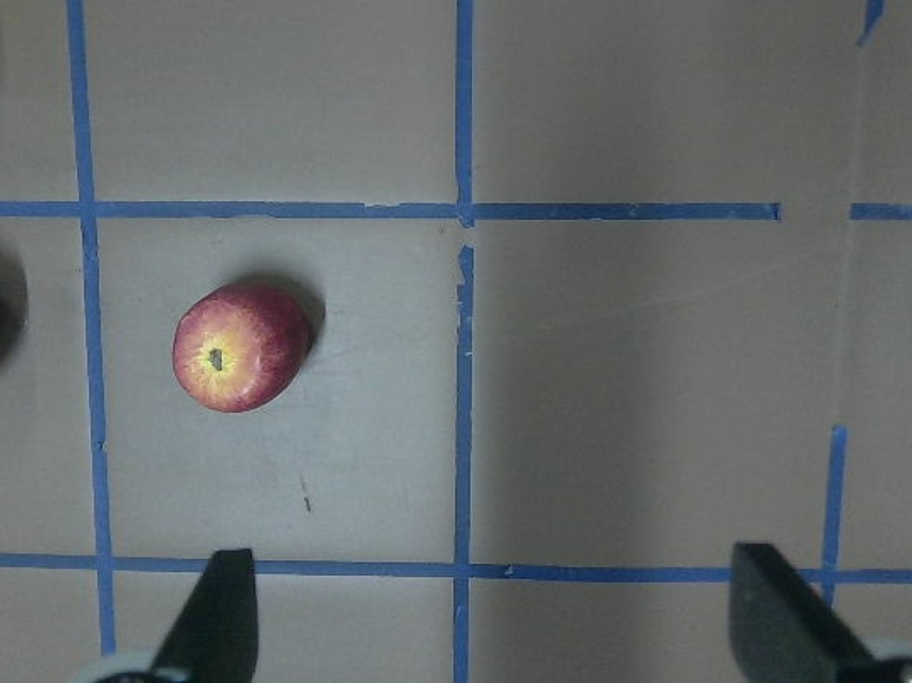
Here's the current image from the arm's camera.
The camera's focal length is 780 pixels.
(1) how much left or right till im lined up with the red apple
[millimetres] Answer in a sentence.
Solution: I'd say 120 millimeters left.
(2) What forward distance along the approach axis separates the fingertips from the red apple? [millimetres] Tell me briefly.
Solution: About 274 millimeters, forward only.
